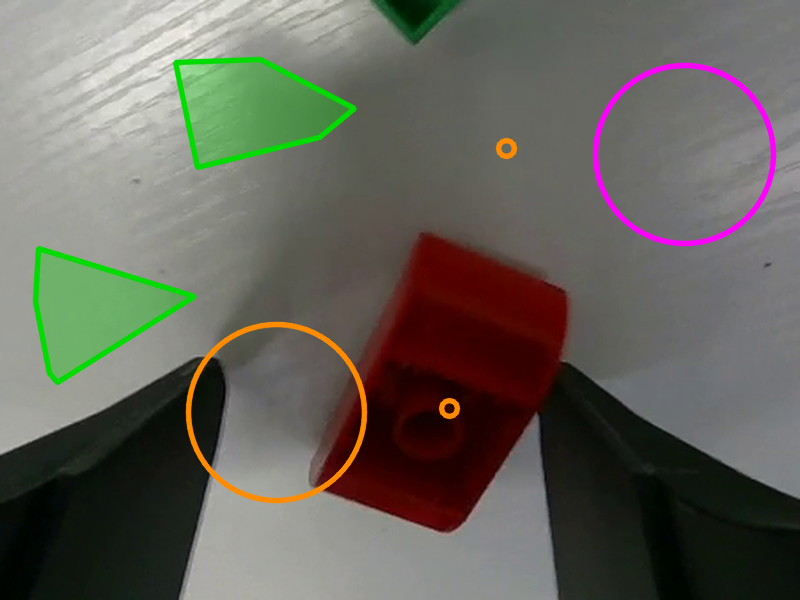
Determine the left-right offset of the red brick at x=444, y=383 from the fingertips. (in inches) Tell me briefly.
Should be 0.6 inches to the right.
